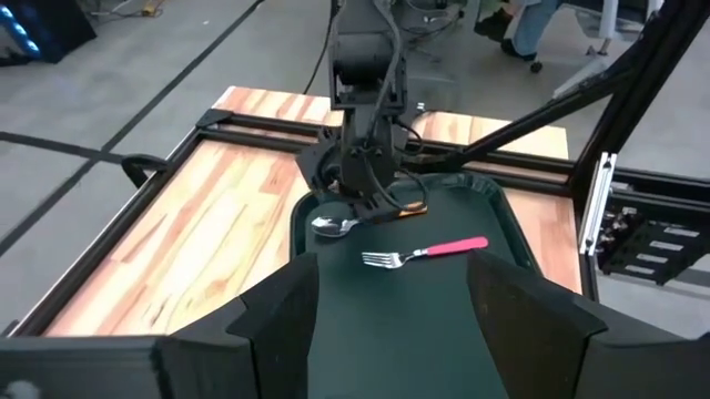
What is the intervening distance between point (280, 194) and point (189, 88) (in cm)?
234.4

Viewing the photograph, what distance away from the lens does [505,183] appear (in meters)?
0.629

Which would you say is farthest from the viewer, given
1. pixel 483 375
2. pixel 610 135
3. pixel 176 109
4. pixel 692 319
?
pixel 176 109

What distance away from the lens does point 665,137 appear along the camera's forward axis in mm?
1939

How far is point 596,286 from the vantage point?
20.05 inches

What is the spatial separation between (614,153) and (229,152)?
2.211 feet

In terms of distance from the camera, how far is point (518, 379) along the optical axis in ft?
0.259

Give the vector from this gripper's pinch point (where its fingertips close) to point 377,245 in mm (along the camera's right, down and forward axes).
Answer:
(20, 47, 460)

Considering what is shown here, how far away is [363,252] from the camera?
0.563 meters

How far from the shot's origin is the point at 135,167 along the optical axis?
69.3 cm

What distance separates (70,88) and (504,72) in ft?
10.318

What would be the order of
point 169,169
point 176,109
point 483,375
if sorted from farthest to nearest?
point 176,109 > point 169,169 > point 483,375

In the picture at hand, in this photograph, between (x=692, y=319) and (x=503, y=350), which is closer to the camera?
(x=503, y=350)

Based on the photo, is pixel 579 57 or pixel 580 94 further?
pixel 579 57

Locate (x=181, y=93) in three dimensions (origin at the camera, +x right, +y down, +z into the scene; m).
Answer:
(-1.250, -0.776, 2.521)

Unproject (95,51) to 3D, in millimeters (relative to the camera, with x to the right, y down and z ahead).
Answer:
(-2225, -1289, 3011)

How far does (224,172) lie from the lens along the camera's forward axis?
27.47 inches

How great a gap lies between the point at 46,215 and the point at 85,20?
2137mm

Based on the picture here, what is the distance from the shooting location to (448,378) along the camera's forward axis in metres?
0.442

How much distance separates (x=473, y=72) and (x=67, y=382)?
2.666 metres

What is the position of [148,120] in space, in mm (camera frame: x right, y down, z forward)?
(-1386, -549, 2348)

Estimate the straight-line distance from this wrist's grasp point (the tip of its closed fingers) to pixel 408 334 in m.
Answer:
0.405

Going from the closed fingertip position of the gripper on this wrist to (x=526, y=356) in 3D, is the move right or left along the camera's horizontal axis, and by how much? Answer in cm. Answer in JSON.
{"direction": "right", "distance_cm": 2.5}

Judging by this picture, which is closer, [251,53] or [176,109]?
[176,109]

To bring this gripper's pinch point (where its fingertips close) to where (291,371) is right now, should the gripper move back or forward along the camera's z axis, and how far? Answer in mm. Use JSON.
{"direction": "back", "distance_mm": 30}

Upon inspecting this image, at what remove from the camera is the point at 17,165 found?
2137mm

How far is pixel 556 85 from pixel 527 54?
33.7 centimetres
